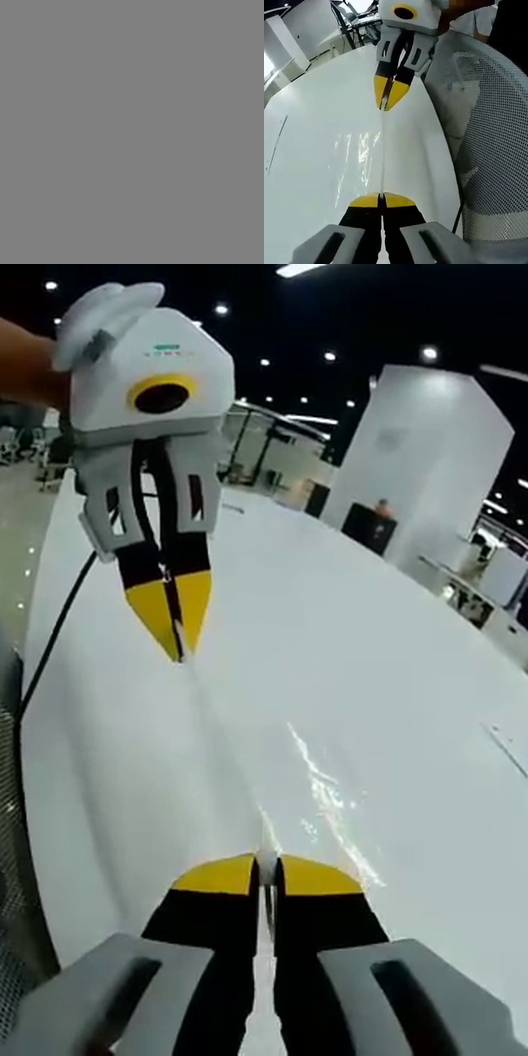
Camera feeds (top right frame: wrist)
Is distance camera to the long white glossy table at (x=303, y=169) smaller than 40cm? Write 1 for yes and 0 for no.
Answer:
1
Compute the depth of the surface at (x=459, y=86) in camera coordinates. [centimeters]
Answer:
23.8cm
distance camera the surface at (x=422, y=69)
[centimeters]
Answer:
16.4cm
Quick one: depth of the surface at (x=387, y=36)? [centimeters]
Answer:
15.2cm
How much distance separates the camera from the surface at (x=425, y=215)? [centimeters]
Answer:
17.7cm
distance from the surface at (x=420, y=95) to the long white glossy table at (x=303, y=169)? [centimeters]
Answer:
36.6cm
